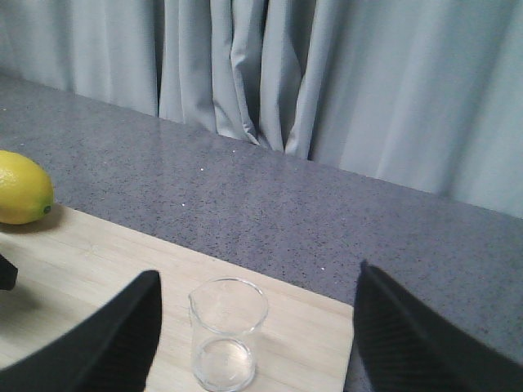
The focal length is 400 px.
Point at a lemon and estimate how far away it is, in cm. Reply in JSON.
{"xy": [20, 188], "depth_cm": 35.8}
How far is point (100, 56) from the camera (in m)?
0.746
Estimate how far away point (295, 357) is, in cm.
29.7
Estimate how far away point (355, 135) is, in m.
0.642
